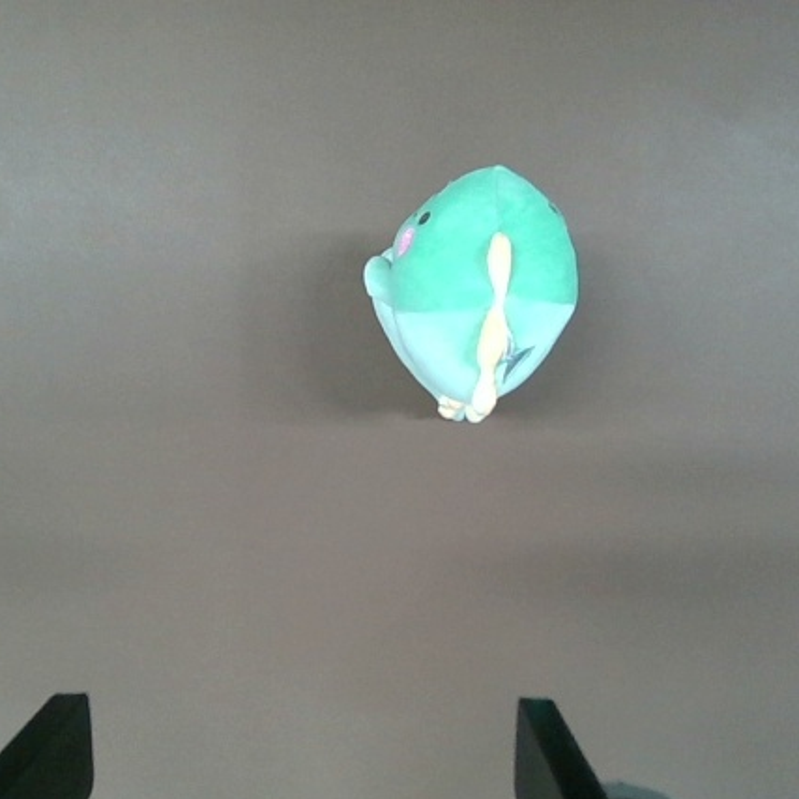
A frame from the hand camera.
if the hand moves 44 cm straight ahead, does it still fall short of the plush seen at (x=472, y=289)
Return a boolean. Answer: False
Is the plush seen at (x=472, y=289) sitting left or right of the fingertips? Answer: Right.
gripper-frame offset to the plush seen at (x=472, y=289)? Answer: Right 7.1 cm, up 11.8 cm, forward 22.0 cm.
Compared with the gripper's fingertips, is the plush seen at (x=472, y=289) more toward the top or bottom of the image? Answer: Top.
